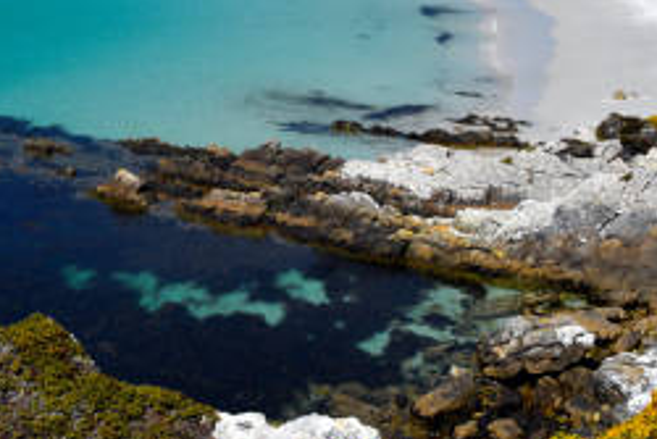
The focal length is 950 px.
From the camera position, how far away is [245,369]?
19128 millimetres

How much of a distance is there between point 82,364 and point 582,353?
9.59 meters

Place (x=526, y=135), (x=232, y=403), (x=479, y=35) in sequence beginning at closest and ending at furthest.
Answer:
1. (x=232, y=403)
2. (x=526, y=135)
3. (x=479, y=35)

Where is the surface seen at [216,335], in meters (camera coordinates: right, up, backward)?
(-2.35, -2.38, -20.21)

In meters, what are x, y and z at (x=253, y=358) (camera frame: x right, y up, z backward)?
(-1.52, -2.75, -19.46)

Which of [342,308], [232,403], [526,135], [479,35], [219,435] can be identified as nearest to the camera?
[219,435]

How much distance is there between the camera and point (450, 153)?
1071 inches

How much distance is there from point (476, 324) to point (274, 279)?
4.73 m

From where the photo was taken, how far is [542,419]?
17650mm

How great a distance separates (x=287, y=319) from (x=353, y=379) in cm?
256

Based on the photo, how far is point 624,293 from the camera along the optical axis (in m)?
21.4

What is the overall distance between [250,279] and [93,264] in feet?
12.5

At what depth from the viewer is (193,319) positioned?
20707mm

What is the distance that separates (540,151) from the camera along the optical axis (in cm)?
2664

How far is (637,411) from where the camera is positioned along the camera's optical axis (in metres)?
16.5

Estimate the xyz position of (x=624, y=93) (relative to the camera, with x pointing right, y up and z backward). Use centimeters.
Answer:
(953, 413, -3126)

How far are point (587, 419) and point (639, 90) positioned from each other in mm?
17228

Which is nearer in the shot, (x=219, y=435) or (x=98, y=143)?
(x=219, y=435)

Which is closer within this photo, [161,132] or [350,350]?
[350,350]

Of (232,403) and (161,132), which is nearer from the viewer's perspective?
(232,403)

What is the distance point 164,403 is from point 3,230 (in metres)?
13.2

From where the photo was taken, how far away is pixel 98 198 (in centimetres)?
2563

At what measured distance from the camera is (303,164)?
27.0 metres
